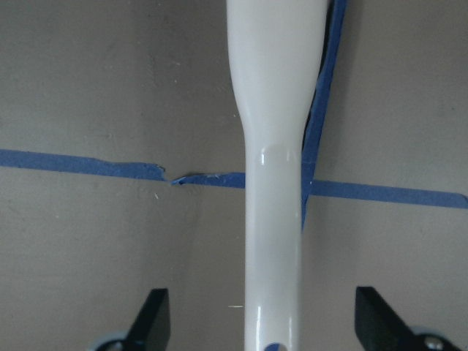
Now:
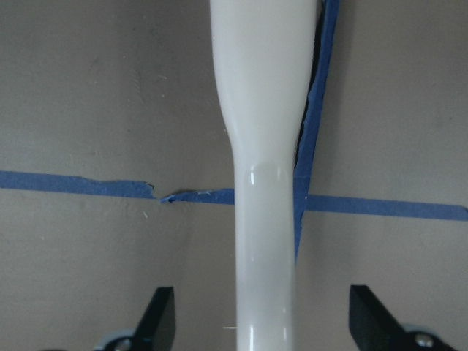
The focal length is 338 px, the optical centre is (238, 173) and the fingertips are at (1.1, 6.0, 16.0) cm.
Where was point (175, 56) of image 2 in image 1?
[188, 43]
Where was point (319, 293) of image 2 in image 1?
[322, 276]
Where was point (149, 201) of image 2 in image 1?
[160, 183]
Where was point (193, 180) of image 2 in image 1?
[203, 164]
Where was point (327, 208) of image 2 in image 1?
[331, 193]
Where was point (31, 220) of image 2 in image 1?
[47, 199]
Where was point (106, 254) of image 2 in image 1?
[117, 234]
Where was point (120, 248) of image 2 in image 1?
[131, 227]
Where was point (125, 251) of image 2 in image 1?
[136, 231]
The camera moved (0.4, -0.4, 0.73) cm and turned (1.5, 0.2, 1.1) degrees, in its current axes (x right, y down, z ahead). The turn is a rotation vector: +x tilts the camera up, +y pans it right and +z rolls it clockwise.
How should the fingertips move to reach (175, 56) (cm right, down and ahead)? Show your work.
Match in image 1: (188, 43)
Lens distortion: small
Without the rotation = (188, 43) rotated by (-1.5, -0.2, -1.1) degrees = (185, 54)
Parallax in x = 185 - 175 = 10 px
Pixels from centre = 185 - 238 = -53 px
Depth = (focal length * move right - pixels from centre * move ahead) / parallax = (338 * 0.4 - (-53) * 0.73) / 10 = (135.2 - (-38.69)) / 10 = 173.89 / 10 = 17.4 cm
Right of the camera = (x - centre x) * depth / focal length = (175 - 238) * 17.4 / 338 = -3.2 cm
Down from the camera = (y - centre y) * depth / focal length = (56 - 173) * 17.4 / 338 = -6.0 cm
From the fingertips = (right, down, depth) - fingertips = (-3.2, -6.0, 17.4) - (1.1, 6.0, 16.0) = (-4.3, -12.0, 1.4) cm
Between the fingers? no
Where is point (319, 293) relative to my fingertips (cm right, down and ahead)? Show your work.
Match in image 1: (322, 276)
Lens distortion: small
Without the rotation = (322, 276) rotated by (-1.5, -0.2, -1.1) degrees = (324, 284)
Parallax in y = 284 - 293 = -9 px, too small to triangulate
Depth: about 21.5 cm
Right of the camera = (x - centre x) * depth / focal length = (319 - 238) * 21.5 / 338 = 5.2 cm
Down from the camera = (y - centre y) * depth / focal length = (293 - 173) * 21.5 / 338 = 7.6 cm
From the fingertips = (right, down, depth) - fingertips = (5.2, 7.6, 21.5) - (1.1, 6.0, 16.0) = (4.1, 1.6, 5.5) cm
Between the fingers? no
